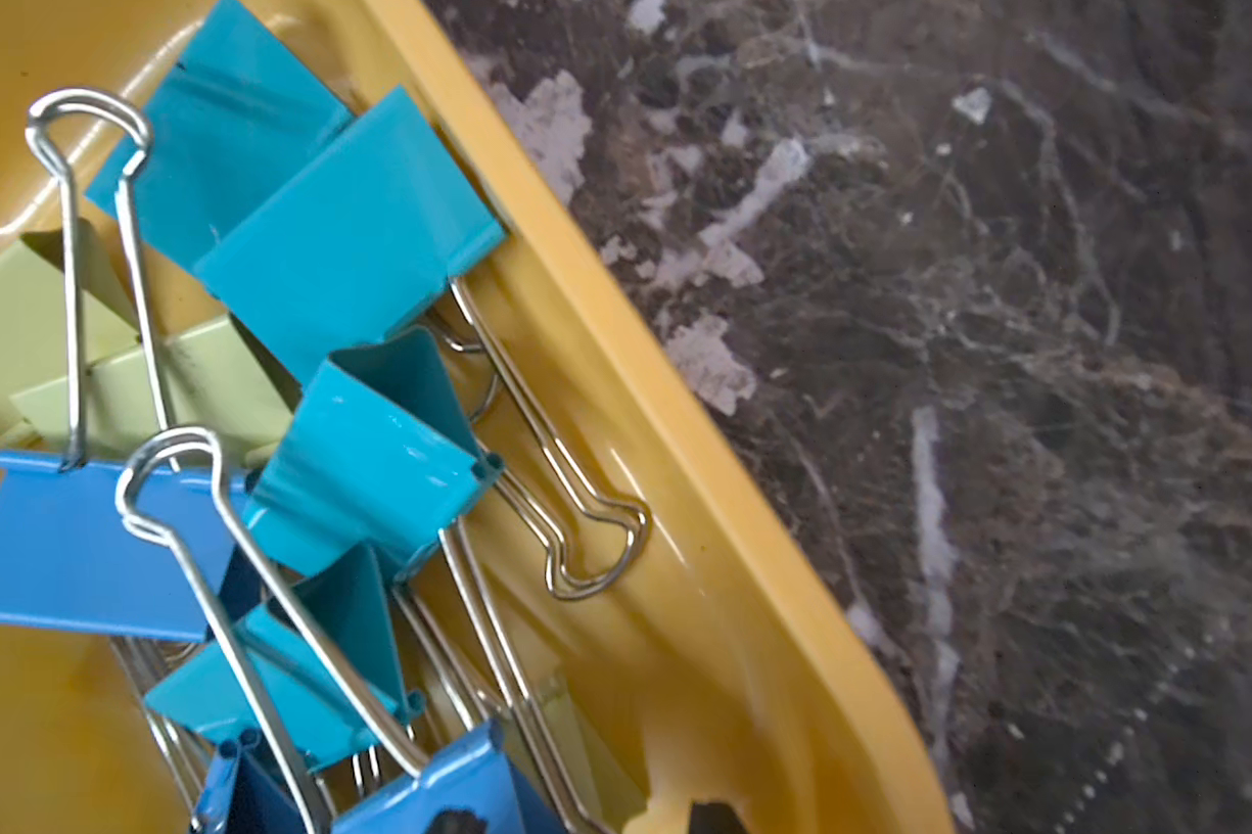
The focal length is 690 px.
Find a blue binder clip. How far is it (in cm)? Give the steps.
Position in the image: (243, 113)
Opposite edges: (144, 202), (292, 53)
Size in pixels = sqrt((292 - 144)^2 + (202 - 53)^2) = 210 px
Actual size ≈ 4.3 cm
Depth = focal length * actual size / size in pixels = 690 * 4.3 / 210 = 14.1 cm
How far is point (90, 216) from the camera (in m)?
0.16
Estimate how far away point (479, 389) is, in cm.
15.4
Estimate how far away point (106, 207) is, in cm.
14.4
